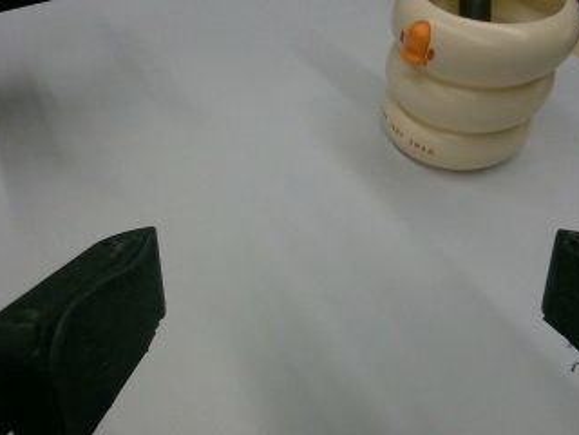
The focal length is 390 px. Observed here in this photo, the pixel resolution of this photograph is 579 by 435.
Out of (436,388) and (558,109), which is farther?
(558,109)

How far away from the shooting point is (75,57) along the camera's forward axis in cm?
38.4

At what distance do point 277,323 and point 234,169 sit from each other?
0.118m

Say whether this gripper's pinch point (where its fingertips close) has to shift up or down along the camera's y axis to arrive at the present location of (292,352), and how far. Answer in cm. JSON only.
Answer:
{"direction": "down", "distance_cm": 6.1}

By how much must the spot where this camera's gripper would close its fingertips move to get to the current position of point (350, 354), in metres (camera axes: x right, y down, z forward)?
(0.013, 0.062, 0.083)

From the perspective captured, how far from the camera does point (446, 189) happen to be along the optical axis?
0.250 metres

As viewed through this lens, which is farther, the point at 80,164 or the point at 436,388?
the point at 80,164

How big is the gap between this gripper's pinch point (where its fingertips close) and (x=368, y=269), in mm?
116

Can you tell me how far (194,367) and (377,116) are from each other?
21.5cm

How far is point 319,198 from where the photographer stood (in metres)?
0.256

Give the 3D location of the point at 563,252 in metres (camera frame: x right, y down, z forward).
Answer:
(0.057, 0.007, 0.077)

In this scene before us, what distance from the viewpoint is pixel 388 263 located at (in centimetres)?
22.2

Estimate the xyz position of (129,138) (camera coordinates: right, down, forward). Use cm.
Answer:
(-12.0, -6.0, 30.7)

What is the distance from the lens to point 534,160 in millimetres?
259

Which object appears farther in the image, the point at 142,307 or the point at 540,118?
the point at 540,118

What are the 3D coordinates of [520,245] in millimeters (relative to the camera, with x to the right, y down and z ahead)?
(136, 17, 220)

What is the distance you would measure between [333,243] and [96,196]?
163 millimetres

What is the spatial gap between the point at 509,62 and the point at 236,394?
0.211 meters

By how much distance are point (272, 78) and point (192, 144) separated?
0.097m

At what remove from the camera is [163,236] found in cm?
24.9

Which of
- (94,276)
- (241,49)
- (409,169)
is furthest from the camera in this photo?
(241,49)

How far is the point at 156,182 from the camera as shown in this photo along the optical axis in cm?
27.8

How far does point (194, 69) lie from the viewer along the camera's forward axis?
357mm

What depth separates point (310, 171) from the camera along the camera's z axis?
0.271 meters

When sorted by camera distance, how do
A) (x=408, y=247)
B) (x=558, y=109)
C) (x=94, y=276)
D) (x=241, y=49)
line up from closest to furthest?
(x=94, y=276), (x=408, y=247), (x=558, y=109), (x=241, y=49)

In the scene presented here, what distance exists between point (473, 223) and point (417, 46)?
0.109 metres

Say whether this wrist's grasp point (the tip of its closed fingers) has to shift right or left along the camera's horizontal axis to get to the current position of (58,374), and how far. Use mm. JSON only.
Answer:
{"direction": "left", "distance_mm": 50}
